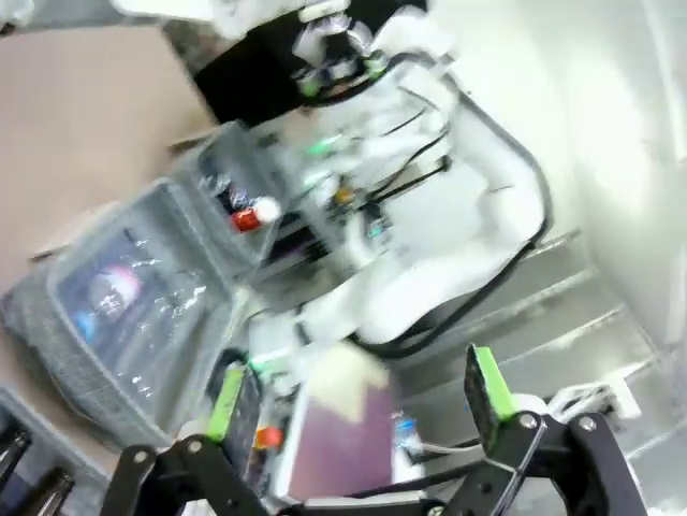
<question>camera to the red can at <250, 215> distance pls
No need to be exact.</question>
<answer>2 ft, roughly.</answer>
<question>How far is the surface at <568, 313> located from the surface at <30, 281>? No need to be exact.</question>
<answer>The distance is about 13 ft.</answer>
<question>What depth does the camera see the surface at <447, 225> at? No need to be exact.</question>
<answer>Maybe 12 ft.</answer>
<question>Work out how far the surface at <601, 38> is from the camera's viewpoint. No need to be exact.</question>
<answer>Close to 6 ft.</answer>
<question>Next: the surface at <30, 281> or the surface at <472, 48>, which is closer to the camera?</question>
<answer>The surface at <30, 281> is nearer.</answer>
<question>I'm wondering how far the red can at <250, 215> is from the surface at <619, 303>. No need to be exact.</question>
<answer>~12 ft</answer>
